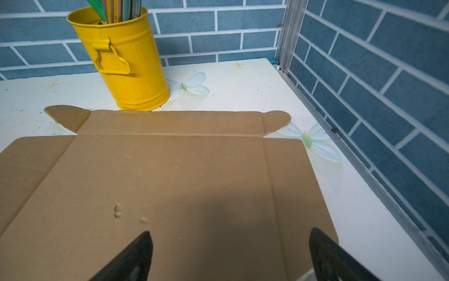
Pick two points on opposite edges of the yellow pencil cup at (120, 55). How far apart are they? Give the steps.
Physical size ≈ 8.6 cm
Edges: (97, 70), (153, 36)
Apparent size = √((153 − 97)² + (70 − 36)²) = 66 px
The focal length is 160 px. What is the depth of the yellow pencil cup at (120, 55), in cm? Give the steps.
Depth = focal length × physical size ÷ apparent size = 160 × 8.6 ÷ 66 = 20.8 cm
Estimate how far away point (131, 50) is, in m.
0.20
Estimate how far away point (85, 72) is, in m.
0.37
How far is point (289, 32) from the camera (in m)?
0.39
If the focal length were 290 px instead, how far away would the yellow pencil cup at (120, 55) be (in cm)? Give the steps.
Depth = focal length × physical size ÷ apparent size = 290 × 8.6 ÷ 66 = 37.8 cm
